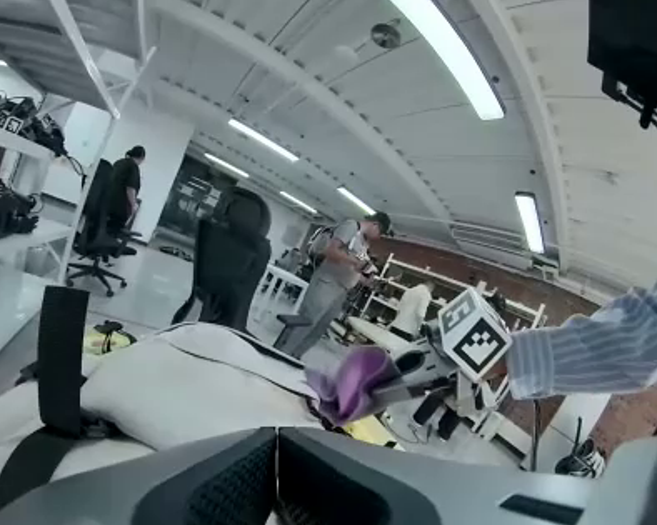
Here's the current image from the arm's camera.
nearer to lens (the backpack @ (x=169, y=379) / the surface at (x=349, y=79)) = backpack @ (x=169, y=379)
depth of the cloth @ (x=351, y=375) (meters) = 0.35
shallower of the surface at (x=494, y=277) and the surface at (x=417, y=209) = surface at (x=494, y=277)
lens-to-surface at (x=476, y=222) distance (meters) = 4.15
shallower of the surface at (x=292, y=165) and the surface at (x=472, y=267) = surface at (x=472, y=267)
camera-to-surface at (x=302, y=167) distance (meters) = 5.11
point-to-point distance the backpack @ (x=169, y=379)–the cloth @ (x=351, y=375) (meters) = 0.25
